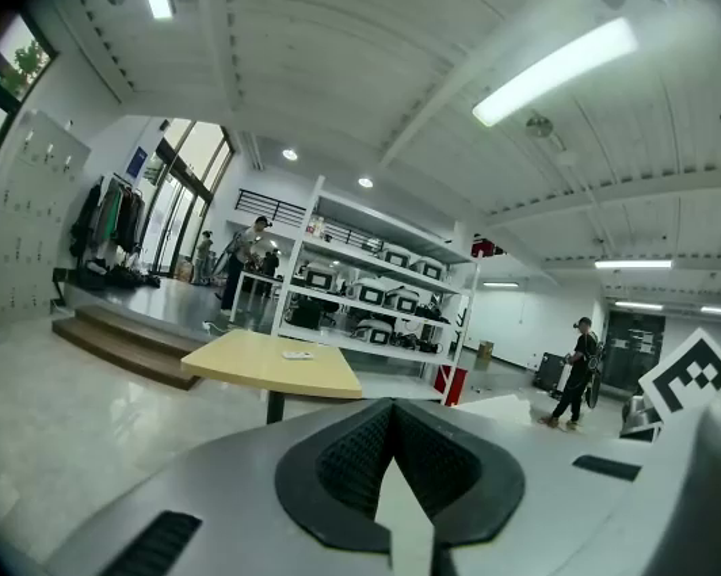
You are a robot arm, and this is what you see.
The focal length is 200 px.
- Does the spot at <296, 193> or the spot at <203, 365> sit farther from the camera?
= spot at <296, 193>
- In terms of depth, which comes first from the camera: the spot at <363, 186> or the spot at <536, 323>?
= spot at <536, 323>
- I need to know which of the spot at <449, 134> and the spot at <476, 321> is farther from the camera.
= spot at <476, 321>
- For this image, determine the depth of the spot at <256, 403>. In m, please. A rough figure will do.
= 1.5
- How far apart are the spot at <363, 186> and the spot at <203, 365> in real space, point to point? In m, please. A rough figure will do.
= 6.7
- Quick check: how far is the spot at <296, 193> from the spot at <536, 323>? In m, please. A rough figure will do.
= 8.9
